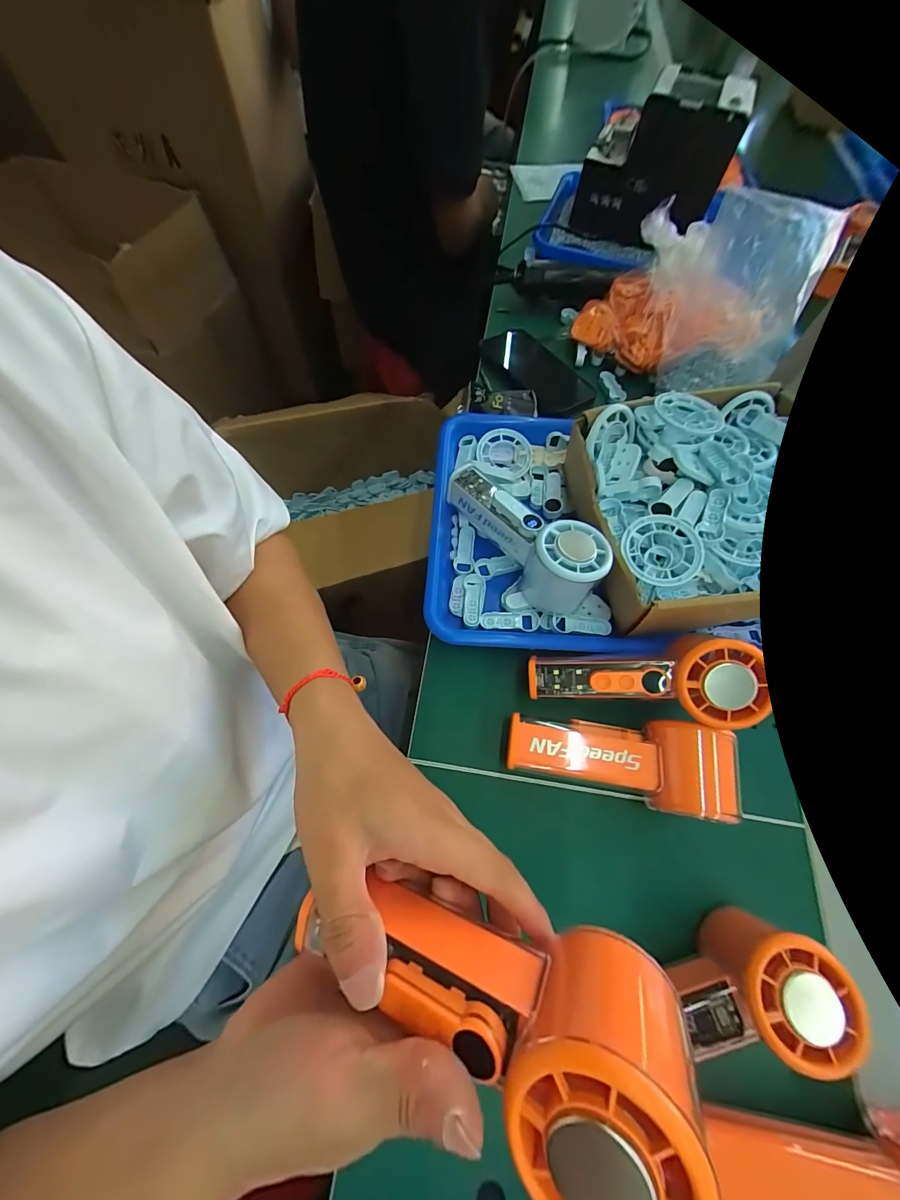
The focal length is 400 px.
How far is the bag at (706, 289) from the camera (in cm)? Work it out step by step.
Opposite edges: (772, 193), (657, 390)
Real size: about 23.1 cm
Size in the image = sqrt((772 - 657)^2 + (390 - 193)^2) = 228 px
Distance from the camera = focal length * real size / size in the image = 400 * 23.1 / 228 = 40.5 cm
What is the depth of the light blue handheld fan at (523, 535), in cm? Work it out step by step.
Opposite edges: (448, 490), (608, 574)
Real size: about 15.2 cm
Size in the image = sqrt((608 - 448)^2 + (574 - 490)^2) = 181 px
Distance from the camera = focal length * real size / size in the image = 400 * 15.2 / 181 = 33.6 cm
